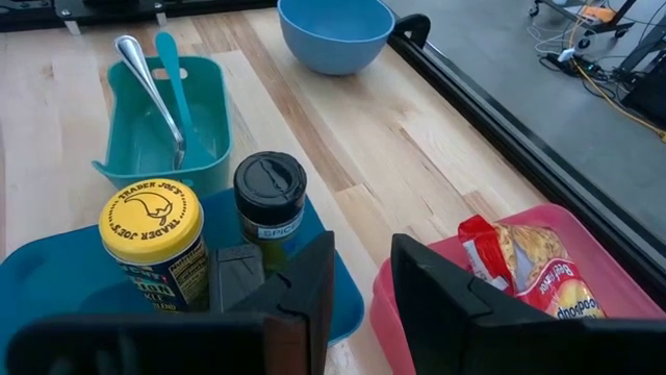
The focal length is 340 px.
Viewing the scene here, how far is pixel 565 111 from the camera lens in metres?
2.098

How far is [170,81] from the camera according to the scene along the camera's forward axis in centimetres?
33.5

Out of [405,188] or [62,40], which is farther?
[62,40]

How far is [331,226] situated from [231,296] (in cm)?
14.8

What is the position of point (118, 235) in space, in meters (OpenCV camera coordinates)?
(-0.105, 0.023, 0.164)

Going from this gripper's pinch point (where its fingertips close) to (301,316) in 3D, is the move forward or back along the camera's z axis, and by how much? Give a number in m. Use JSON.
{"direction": "back", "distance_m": 0.052}

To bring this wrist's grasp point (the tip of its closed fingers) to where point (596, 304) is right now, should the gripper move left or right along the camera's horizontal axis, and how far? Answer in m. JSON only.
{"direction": "right", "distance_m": 0.181}

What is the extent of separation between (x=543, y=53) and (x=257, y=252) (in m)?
2.997

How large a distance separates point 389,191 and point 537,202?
0.561ft

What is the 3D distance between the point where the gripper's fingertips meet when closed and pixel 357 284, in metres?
0.189

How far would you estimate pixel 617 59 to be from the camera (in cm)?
254.2

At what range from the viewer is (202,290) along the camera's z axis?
0.685ft

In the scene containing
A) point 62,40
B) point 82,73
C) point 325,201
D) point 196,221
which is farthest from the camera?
point 62,40

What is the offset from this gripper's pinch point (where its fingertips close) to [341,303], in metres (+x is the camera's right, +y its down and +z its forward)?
(-0.005, 0.056, 0.110)

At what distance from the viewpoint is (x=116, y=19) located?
1.468 ft

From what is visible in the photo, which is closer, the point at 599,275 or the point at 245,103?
the point at 599,275

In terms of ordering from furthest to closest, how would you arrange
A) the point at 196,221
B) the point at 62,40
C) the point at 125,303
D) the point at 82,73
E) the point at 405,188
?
the point at 62,40, the point at 82,73, the point at 405,188, the point at 125,303, the point at 196,221

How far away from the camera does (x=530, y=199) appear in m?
0.376

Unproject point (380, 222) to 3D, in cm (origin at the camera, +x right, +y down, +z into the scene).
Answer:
(4.6, 3.3, 32.8)

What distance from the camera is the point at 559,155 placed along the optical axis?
182.6 cm

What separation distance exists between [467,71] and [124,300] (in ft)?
7.860

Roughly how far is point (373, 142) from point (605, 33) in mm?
3487

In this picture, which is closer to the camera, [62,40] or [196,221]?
[196,221]

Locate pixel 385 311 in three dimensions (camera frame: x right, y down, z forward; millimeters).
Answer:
(35, 82, 224)

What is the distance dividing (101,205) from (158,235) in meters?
0.174

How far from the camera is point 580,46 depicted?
8.296ft

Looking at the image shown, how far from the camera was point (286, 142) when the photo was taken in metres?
0.375
